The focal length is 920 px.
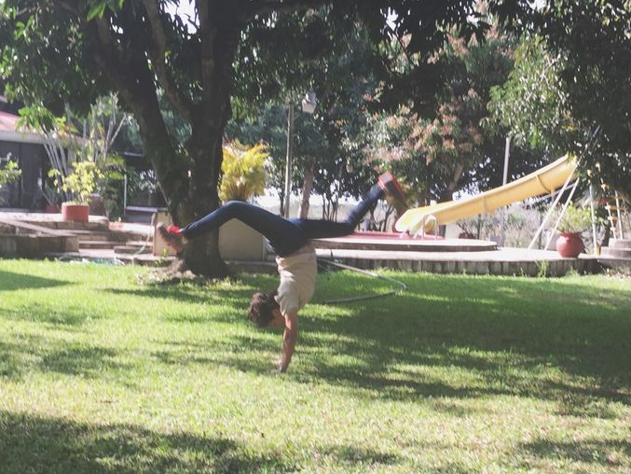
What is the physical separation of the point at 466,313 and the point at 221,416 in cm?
634

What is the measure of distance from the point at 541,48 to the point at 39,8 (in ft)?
32.4

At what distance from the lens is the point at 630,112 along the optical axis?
15.9m

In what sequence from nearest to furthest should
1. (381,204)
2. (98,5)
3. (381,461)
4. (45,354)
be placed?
(381,461), (45,354), (98,5), (381,204)

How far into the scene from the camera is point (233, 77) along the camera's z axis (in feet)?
49.3

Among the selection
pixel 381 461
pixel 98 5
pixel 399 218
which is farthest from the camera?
pixel 399 218

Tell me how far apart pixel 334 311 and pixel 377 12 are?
13.2 ft

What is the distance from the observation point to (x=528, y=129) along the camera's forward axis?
2069 cm

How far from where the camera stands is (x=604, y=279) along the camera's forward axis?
63.9ft

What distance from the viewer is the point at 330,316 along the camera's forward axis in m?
10.7

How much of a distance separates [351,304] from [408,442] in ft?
21.9

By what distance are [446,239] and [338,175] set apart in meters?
11.6

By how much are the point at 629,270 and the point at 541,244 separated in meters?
7.33

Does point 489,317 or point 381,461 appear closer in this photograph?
point 381,461

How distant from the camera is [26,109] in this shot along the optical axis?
50.3 ft

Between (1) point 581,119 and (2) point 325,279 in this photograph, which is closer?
(2) point 325,279

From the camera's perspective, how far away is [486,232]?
3302 centimetres

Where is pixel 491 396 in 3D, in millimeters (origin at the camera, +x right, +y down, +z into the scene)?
(1314, 1184, 6708)

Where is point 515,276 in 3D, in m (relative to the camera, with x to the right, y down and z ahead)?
(4.23, 0.83, 19.11)

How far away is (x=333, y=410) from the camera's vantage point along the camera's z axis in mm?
6029

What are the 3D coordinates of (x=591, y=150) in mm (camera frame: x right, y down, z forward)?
(6089, -1907, 20033)

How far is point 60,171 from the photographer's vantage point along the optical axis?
27255mm

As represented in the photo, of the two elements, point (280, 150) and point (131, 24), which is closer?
point (131, 24)
